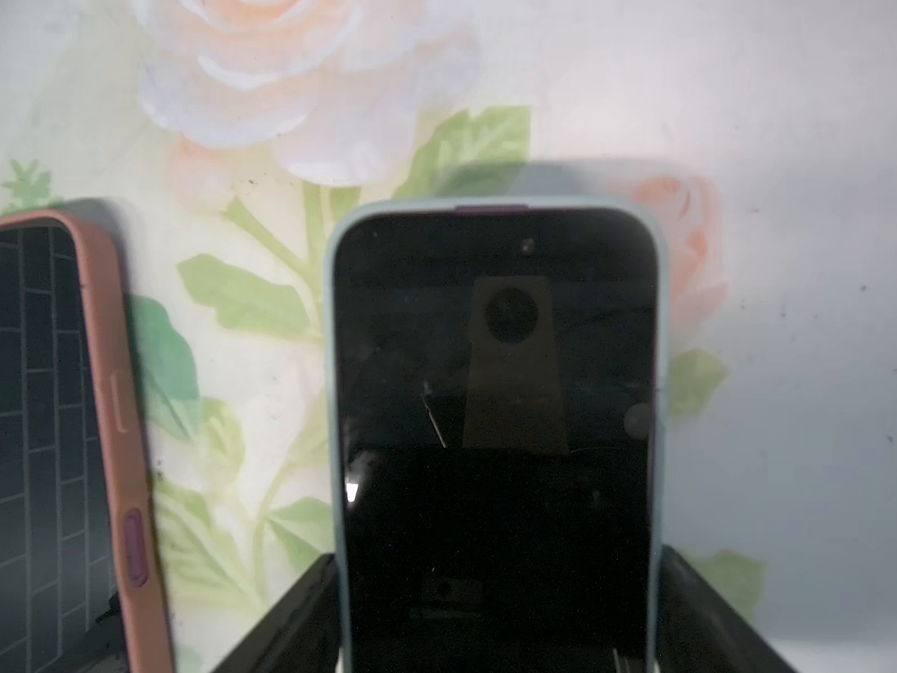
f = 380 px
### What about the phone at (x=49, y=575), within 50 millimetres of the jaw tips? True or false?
False.

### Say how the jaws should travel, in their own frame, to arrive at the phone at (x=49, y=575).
Left 134 millimetres, down 22 millimetres, forward 11 millimetres.

